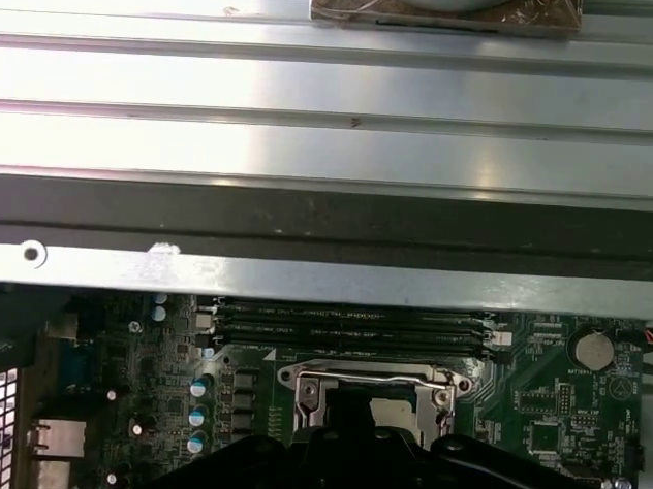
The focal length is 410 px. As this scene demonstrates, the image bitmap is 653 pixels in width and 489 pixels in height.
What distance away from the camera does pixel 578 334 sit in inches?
8.47

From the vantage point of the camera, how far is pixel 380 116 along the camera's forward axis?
0.815 ft

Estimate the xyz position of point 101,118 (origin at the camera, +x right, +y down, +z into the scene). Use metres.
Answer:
(-0.135, -0.076, 0.245)

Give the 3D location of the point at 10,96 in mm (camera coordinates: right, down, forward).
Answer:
(-189, -89, 242)

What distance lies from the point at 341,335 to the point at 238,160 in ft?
0.39

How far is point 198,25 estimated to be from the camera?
24.6 centimetres

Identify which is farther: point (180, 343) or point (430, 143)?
point (430, 143)

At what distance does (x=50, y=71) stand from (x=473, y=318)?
11.06 inches

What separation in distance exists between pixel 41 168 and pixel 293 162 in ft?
0.49

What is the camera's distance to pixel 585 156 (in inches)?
9.70

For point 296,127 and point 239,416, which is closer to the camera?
point 239,416

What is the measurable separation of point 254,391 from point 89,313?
94mm

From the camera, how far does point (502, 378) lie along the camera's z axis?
21.6cm

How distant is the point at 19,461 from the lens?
0.18m

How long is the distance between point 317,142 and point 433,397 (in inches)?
6.19

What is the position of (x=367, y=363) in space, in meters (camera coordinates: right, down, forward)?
(0.021, 0.063, 0.214)

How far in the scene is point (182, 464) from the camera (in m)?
0.21

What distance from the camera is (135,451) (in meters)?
0.21

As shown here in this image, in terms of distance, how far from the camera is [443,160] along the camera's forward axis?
247 mm

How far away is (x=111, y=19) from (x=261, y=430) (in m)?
0.26

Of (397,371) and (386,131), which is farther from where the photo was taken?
(386,131)
